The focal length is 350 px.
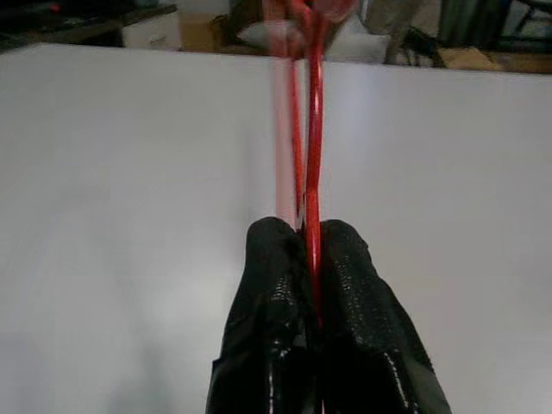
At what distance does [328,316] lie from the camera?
64 millimetres

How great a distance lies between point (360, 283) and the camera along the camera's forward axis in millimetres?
65

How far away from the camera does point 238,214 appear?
0.25 m

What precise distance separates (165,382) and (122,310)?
48 mm

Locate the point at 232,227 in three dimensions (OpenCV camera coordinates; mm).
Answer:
(-30, 16, 241)

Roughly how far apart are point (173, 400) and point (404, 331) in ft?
0.41

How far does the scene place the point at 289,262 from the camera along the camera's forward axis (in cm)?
7.2

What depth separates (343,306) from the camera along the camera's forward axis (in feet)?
0.21

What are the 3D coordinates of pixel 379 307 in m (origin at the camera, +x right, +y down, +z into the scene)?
(0.018, 0.018, 0.062)

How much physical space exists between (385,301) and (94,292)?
0.18m

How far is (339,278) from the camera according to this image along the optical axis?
0.07 metres

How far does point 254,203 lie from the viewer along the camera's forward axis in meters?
0.27

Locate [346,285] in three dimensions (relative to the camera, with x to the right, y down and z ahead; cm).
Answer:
(1.3, 1.5, 6.6)

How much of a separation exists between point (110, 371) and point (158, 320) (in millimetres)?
30

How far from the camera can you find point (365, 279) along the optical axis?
6.6 centimetres

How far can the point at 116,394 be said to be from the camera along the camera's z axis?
0.492 ft

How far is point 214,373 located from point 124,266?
169mm
